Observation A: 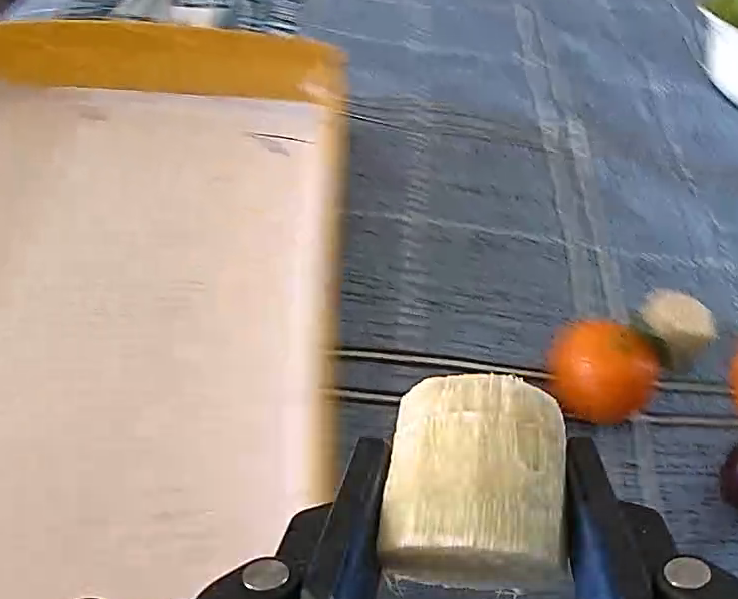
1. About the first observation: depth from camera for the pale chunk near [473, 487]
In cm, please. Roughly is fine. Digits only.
9
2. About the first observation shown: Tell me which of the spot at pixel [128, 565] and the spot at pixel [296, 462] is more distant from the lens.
spot at pixel [296, 462]
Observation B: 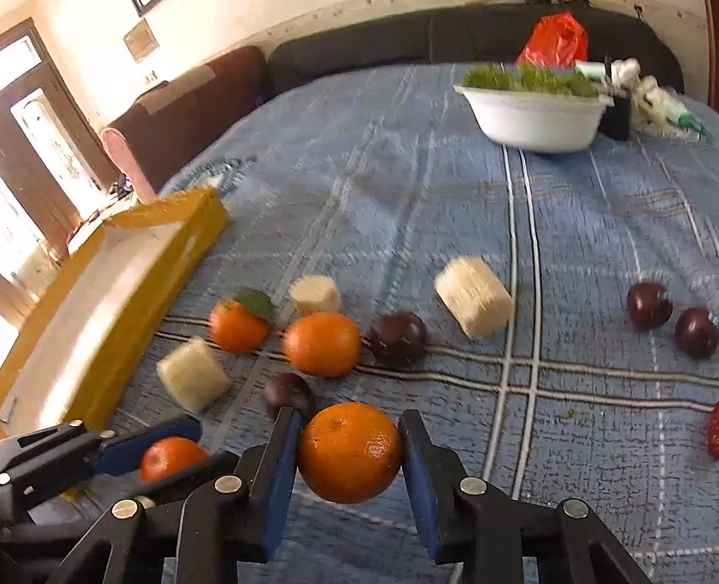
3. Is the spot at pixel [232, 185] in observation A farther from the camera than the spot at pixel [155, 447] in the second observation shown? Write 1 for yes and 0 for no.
1
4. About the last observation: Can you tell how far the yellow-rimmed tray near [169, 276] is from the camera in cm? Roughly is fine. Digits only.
27
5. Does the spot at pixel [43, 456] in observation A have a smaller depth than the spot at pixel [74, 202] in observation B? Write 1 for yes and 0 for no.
1
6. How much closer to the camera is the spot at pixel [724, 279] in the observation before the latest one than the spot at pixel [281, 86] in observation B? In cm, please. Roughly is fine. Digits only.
123
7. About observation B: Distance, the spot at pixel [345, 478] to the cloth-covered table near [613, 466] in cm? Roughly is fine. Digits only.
12
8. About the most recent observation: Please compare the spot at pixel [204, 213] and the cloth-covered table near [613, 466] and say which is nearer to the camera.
cloth-covered table near [613, 466]
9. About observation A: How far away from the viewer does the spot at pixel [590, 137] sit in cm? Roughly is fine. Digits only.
31
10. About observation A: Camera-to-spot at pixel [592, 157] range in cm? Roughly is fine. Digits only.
30
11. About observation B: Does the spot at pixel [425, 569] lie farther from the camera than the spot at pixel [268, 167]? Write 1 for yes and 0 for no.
0
